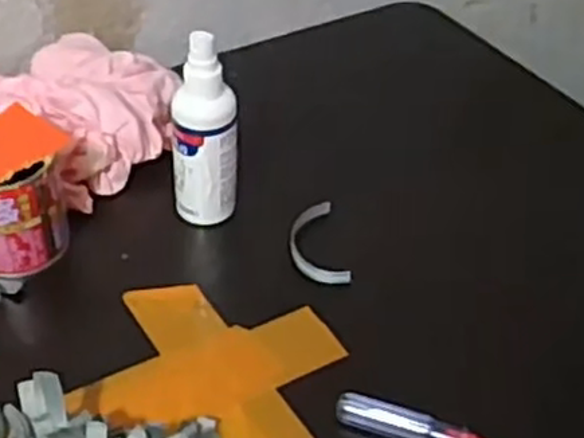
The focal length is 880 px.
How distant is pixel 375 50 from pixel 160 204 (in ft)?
0.87

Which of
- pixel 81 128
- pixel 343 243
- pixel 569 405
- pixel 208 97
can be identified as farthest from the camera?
pixel 343 243

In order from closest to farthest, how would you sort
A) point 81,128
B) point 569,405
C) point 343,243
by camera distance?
point 81,128, point 569,405, point 343,243

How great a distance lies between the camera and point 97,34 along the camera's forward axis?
656mm

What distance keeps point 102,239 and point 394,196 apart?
0.955 ft

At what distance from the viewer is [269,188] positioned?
78.9 centimetres

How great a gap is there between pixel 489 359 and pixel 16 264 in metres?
0.42

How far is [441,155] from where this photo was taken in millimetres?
771

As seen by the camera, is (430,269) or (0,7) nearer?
(0,7)

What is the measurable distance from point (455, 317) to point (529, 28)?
1.176 ft

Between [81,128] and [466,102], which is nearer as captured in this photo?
[81,128]

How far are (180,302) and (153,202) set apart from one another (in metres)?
0.11

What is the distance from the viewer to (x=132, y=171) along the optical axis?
1.944 feet

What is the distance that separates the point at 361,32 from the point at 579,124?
19.6cm

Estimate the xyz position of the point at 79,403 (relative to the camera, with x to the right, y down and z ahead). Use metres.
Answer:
(-0.112, 0.098, 0.460)

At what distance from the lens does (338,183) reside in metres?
0.79

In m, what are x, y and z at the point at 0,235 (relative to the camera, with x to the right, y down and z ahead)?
(-0.171, 0.010, 0.508)

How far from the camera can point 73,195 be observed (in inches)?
22.10

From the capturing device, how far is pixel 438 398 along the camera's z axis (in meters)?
0.77

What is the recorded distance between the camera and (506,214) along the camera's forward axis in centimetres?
75.2

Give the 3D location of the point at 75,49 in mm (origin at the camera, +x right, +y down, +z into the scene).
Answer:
(-156, -123, 627)

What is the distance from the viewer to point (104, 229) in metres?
0.60

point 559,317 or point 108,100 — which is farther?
point 559,317
